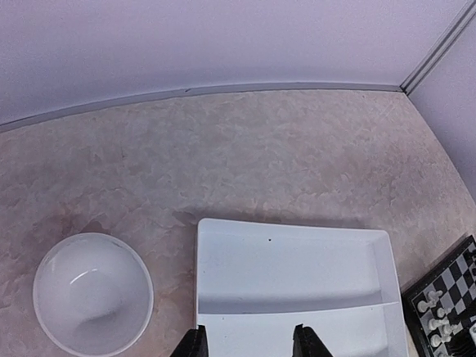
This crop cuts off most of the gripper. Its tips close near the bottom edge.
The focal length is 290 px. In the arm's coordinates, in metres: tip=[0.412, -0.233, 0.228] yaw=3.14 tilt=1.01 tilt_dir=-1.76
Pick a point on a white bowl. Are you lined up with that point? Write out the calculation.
White bowl: at (93, 286)
Spot straight below the gripper: (191, 345)
Error right in the image ≈ -0.107 m
Error up in the image ≈ 0.052 m
Image right, in the arm's axes = (cos(yaw), sin(yaw)) = (cos(3.14), sin(3.14)) = (-1.000, 0.002)
Image up, in the arm's axes = (-sin(yaw), cos(yaw)) = (-0.002, -1.000)
Move = error right × image right + error up × image up = -0.107 × (-1.000, 0.002) + 0.052 × (-0.002, -1.000) = (0.107, -0.052) m
New position = tip + move = (0.412, -0.233) + (0.107, -0.052) = (0.519, -0.285) m
Length of the move = √(0.107² + (-0.052)²) = 0.119 m
Lined up (within 0.02 m)? 0.119 ≥ 0.02, so no
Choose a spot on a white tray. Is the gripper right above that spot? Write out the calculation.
White tray: at (270, 278)
Spot straight below the gripper: (191, 345)
Error right in the image ≈ 0.091 m
Error up in the image ≈ 0.081 m
Image right, in the arm's axes = (cos(yaw), sin(yaw)) = (cos(3.14), sin(3.14)) = (-1.000, 0.002)
Image up, in the arm's axes = (-sin(yaw), cos(yaw)) = (-0.002, -1.000)
Move = error right × image right + error up × image up = 0.091 × (-1.000, 0.002) + 0.081 × (-0.002, -1.000) = (-0.091, -0.081) m
New position = tip + move = (0.412, -0.233) + (-0.091, -0.081) = (0.321, -0.314) m
Length of the move = √((-0.091)² + (-0.081)²) = 0.122 m
Lined up (within 0.02 m)? 0.122 ≥ 0.02, so no
